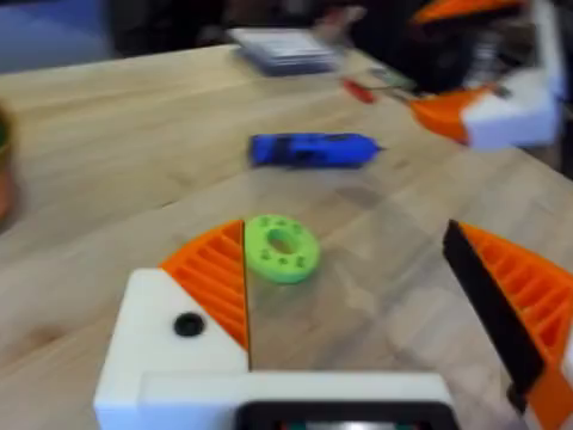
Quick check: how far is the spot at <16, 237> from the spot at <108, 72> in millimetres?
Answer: 357 mm
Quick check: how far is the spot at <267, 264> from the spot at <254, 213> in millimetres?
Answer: 96 mm
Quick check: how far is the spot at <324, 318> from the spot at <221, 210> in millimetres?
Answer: 172 mm
